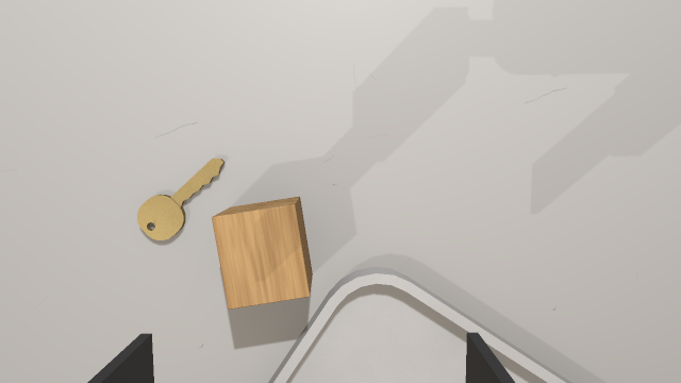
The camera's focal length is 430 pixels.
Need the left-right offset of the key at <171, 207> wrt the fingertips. Approximately 71 millimeters left.
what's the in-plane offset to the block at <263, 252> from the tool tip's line Just 22 millimeters left and 26 millimeters up.
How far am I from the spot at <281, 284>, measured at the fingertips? Around 49 millimeters, I'd say.
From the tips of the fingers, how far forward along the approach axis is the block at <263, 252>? 45 millimeters forward.
